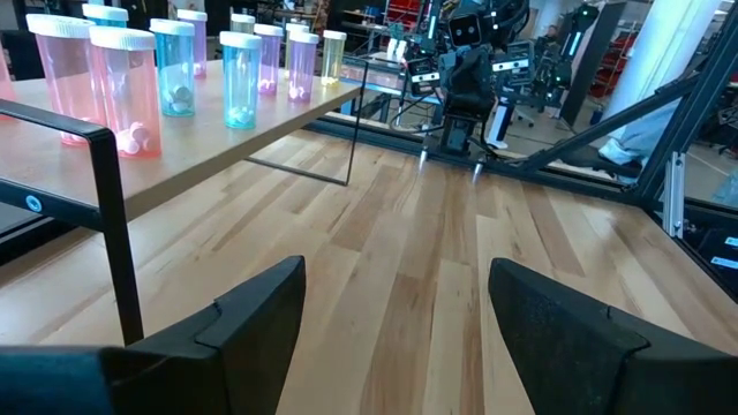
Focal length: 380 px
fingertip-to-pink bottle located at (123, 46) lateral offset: 12.3 cm left
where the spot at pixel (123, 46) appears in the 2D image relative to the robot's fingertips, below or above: above
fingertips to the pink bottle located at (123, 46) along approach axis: 8.6 cm
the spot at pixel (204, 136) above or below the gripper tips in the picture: above
